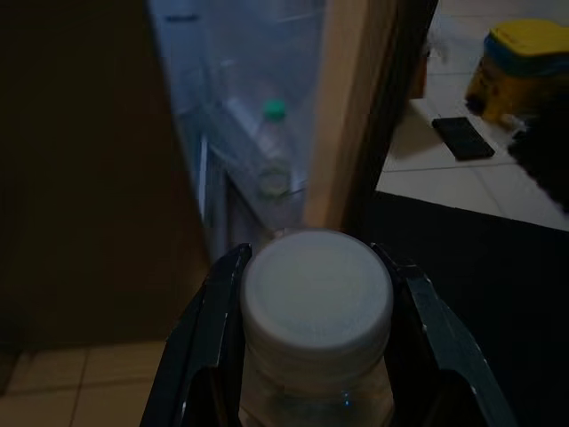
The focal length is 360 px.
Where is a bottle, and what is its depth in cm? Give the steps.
Pixel: (316, 291)
Edge pixels: (244, 328), (389, 328)
Apparent span = 389 − 244 = 145 px
Real span ≈ 3.1 cm
Distance = focal length × real span ÷ apparent span = 360 × 3.1 ÷ 145 = 7.7 cm
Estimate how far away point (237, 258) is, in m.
0.092
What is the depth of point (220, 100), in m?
0.795
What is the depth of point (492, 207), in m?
1.078
